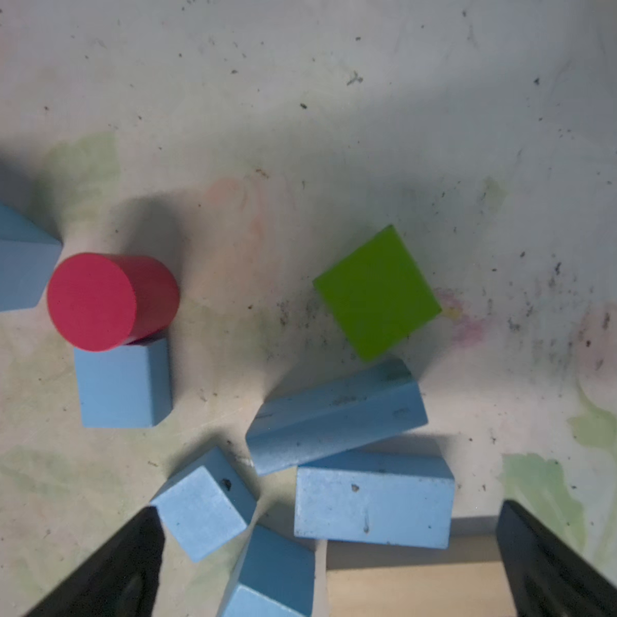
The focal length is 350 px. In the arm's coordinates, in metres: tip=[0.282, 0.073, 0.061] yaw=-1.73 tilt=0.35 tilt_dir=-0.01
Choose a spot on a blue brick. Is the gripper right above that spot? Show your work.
Blue brick: at (205, 502)
Where the gripper would land: (328, 468)
Error right in the image ≈ -0.048 m
Error up in the image ≈ -0.020 m
Image right, in the arm's axes = (cos(yaw), sin(yaw)) = (cos(-1.73), sin(-1.73)) = (-0.159, -0.987)
Image up, in the arm's axes = (-sin(yaw), cos(yaw)) = (0.987, -0.159)
Move = error right * image right + error up * image up = -0.048 * (-0.159, -0.987) + (-0.020) * (0.987, -0.159) = (-0.012, 0.051) m
Target = tip + move = (0.282, 0.073) + (-0.012, 0.051) = (0.270, 0.124) m
Distance to move = sqrt((-0.012)^2 + 0.051^2) = 0.052 m
Lined up (within 0.02 m)? 0.052 >= 0.02, so no
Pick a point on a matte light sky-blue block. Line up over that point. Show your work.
Matte light sky-blue block: at (366, 497)
Where the gripper would land: (328, 468)
Error right in the image ≈ 0.014 m
Error up in the image ≈ -0.017 m
Image right, in the arm's axes = (cos(yaw), sin(yaw)) = (cos(-1.73), sin(-1.73)) = (-0.159, -0.987)
Image up, in the arm's axes = (-sin(yaw), cos(yaw)) = (0.987, -0.159)
Move = error right * image right + error up * image up = 0.014 * (-0.159, -0.987) + (-0.017) * (0.987, -0.159) = (-0.019, -0.011) m
Target = tip + move = (0.282, 0.073) + (-0.019, -0.011) = (0.263, 0.062) m
Distance to move = sqrt((-0.019)^2 + (-0.011)^2) = 0.022 m
Lined up before the move (within 0.02 m)? 0.022 >= 0.02, so no
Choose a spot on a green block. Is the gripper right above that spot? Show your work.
Green block: at (376, 292)
Where the gripper would land: (328, 468)
Error right in the image ≈ 0.014 m
Error up in the image ≈ 0.057 m
Image right, in the arm's axes = (cos(yaw), sin(yaw)) = (cos(-1.73), sin(-1.73)) = (-0.159, -0.987)
Image up, in the arm's axes = (-sin(yaw), cos(yaw)) = (0.987, -0.159)
Move = error right * image right + error up * image up = 0.014 * (-0.159, -0.987) + 0.057 * (0.987, -0.159) = (0.054, -0.023) m
Target = tip + move = (0.282, 0.073) + (0.054, -0.023) = (0.336, 0.050) m
Distance to move = sqrt(0.054^2 + (-0.023)^2) = 0.059 m
Lined up (within 0.02 m)? 0.059 >= 0.02, so no
